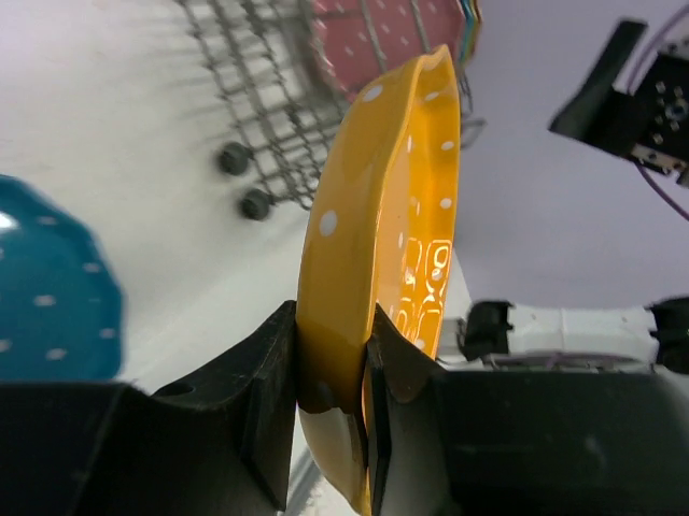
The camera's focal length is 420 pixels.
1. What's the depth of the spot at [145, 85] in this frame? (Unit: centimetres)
About 36.9 centimetres.
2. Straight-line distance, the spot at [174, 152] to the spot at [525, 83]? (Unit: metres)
About 0.652 metres.
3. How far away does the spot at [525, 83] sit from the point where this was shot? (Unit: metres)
About 0.759 metres.
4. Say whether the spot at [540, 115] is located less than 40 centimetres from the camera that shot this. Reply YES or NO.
NO.
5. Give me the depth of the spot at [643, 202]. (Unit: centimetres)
About 76.6 centimetres.
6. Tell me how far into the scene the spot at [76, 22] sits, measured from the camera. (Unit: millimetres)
About 325 millimetres.
